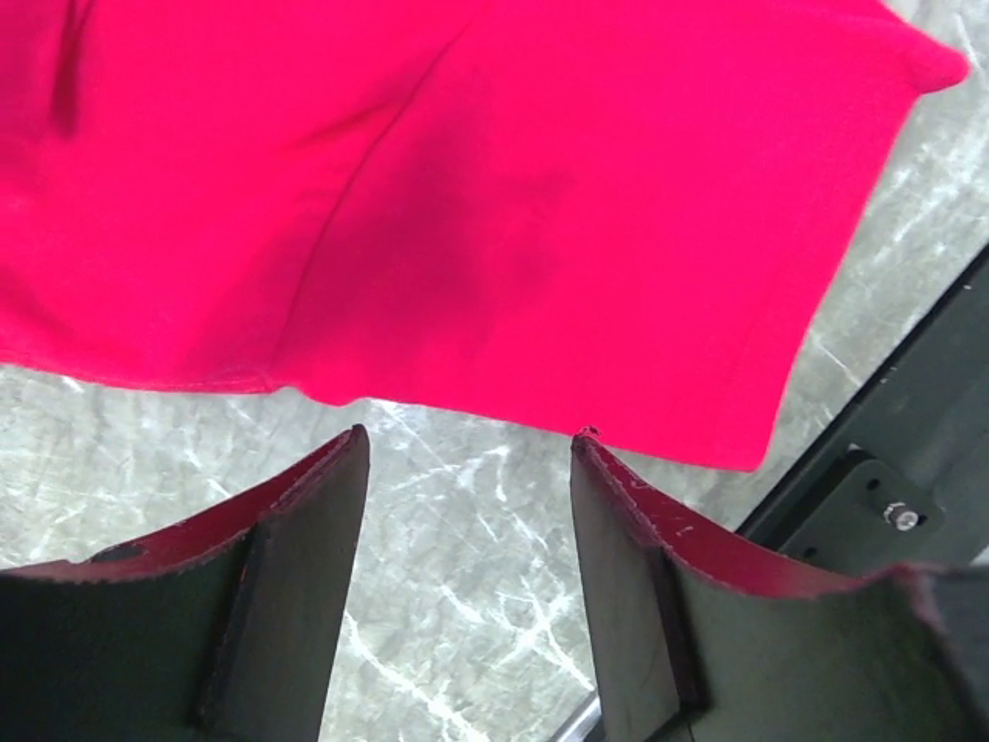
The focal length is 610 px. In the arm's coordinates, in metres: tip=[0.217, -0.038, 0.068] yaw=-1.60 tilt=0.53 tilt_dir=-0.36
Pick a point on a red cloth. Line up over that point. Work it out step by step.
Red cloth: pixel (558, 215)
Going straight down, the gripper lands at: (442, 359)
Gap right in the picture ≈ 0.039 m
Gap up in the picture ≈ 0.046 m
Picture right, in the arm's axes = (cos(yaw), sin(yaw)) = (cos(-1.60), sin(-1.60)) = (-0.029, -1.000)
Picture up, in the arm's axes = (-sin(yaw), cos(yaw)) = (1.000, -0.029)
Move = gap right × picture right + gap up × picture up = 0.039 × (-0.029, -1.000) + 0.046 × (1.000, -0.029) = (0.045, -0.040) m
Target = tip + move = (0.217, -0.038) + (0.045, -0.040) = (0.262, -0.078) m
Distance to move = √(0.045² + (-0.040)²) = 0.060 m
Lined up before moving (within 0.02 m)? 0.060 ≥ 0.02, so no
